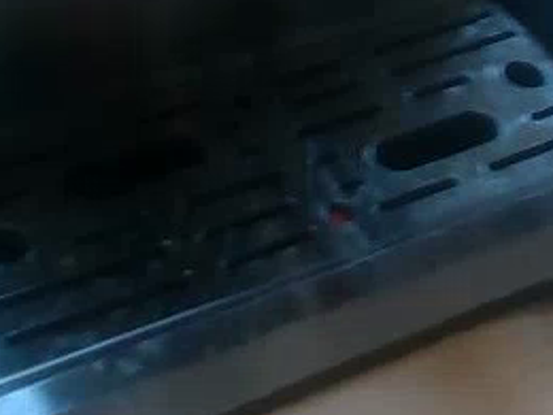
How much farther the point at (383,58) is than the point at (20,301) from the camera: 11.7 centimeters.
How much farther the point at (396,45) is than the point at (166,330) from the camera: 12.4 centimeters.
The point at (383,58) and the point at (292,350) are 14.5 centimeters apart.
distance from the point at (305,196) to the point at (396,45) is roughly 10.2 centimeters
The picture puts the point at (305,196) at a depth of 45.4 centimeters.
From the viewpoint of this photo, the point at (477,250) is 45.7 centimeters away.
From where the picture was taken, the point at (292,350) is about 42.8 centimeters away.
